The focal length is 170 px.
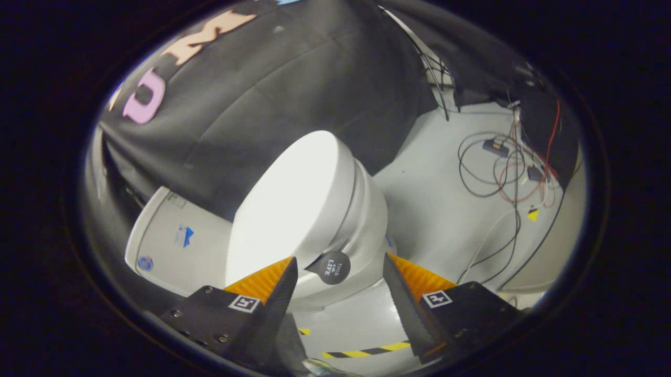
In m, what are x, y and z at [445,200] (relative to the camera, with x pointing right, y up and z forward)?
(0.279, -0.015, 0.397)

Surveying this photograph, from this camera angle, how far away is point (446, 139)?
50.9 cm

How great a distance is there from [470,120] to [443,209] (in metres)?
0.472

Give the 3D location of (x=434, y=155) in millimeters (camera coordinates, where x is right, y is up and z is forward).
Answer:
(319, 155, 505)

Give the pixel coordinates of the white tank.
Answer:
(168,235)

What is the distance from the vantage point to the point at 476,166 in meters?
0.380

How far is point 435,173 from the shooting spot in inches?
18.35

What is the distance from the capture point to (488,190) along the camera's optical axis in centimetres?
32.2

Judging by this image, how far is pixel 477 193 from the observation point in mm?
341

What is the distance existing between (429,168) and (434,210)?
17.2 cm

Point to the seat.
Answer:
[361,210]

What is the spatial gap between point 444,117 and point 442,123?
0.061 metres

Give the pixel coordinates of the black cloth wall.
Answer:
(273, 94)

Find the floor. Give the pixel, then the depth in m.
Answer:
[441, 199], 0.407 m

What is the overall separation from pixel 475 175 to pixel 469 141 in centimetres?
17.1

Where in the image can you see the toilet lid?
[291, 197]

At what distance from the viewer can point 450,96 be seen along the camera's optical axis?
627mm

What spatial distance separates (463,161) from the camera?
0.419 metres

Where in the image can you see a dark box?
(539, 126)

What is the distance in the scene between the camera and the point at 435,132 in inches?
22.03
